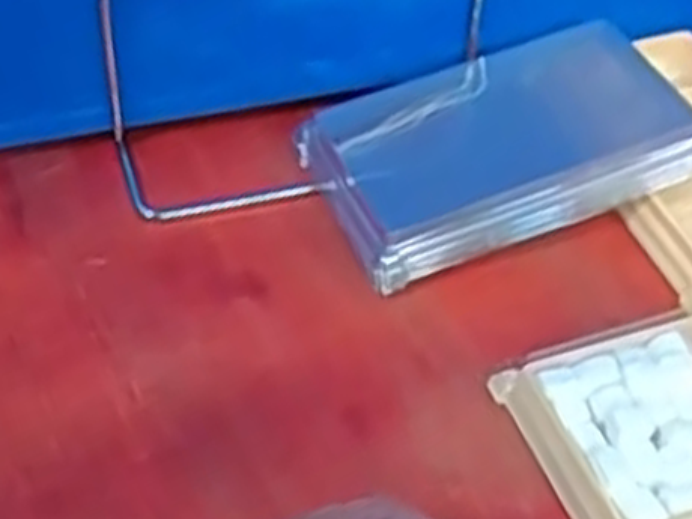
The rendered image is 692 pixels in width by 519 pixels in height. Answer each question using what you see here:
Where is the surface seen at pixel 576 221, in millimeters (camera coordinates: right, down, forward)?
(85, -14, 443)

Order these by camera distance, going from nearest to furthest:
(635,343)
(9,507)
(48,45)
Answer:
(9,507)
(635,343)
(48,45)

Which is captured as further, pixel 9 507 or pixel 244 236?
pixel 244 236

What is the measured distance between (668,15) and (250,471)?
28.0 centimetres

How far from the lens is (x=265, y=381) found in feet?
1.289

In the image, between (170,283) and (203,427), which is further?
(170,283)

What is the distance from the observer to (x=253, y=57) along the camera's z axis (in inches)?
18.39

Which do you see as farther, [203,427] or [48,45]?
[48,45]

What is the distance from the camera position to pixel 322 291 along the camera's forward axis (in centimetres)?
42.5

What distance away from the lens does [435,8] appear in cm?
47.6

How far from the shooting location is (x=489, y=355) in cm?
41.1

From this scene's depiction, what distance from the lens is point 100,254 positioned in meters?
0.436

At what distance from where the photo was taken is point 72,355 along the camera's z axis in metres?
0.402

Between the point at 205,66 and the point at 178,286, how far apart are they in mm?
93

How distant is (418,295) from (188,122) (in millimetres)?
126

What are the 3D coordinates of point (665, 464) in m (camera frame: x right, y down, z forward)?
(0.098, 0.063, 0.369)

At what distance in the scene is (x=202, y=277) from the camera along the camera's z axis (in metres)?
0.427

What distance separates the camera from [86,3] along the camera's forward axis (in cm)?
43.0

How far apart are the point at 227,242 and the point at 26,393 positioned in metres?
0.093

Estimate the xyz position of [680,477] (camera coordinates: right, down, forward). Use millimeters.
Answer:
(102, 66, 366)

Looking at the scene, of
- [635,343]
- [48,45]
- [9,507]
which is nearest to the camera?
[9,507]

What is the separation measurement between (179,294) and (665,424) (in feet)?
0.557

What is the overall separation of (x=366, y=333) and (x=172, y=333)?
0.066 meters
